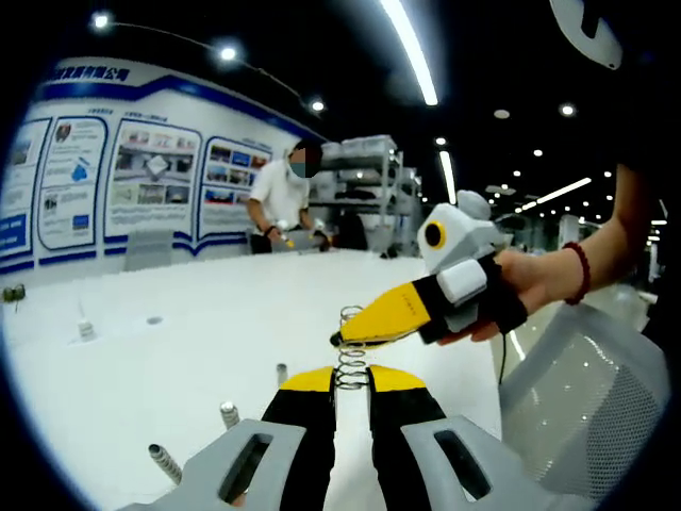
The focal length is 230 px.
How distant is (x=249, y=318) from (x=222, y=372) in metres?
0.190

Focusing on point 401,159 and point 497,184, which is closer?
point 401,159

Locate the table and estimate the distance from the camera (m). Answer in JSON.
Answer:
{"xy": [190, 319], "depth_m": 0.380}

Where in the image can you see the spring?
(349, 356)

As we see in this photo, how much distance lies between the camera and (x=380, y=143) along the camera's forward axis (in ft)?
7.444

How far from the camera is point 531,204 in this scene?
4.395 m

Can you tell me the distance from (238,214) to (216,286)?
6.598ft

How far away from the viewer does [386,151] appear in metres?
2.216

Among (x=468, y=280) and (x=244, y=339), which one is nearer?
(x=468, y=280)

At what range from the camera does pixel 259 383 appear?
24.6 cm

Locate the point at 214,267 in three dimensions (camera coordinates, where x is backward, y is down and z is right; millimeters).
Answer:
(-865, 30, -573)

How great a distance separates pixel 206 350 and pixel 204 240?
7.038 feet

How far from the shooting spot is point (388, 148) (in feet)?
7.427

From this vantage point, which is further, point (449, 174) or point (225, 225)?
point (449, 174)

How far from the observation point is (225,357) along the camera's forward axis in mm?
288

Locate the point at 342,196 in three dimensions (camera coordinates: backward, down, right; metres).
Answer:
(-2.486, -0.729, -0.043)

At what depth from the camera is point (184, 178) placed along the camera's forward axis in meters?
1.651

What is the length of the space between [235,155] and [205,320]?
7.744 feet

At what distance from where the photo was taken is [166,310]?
39.5 cm
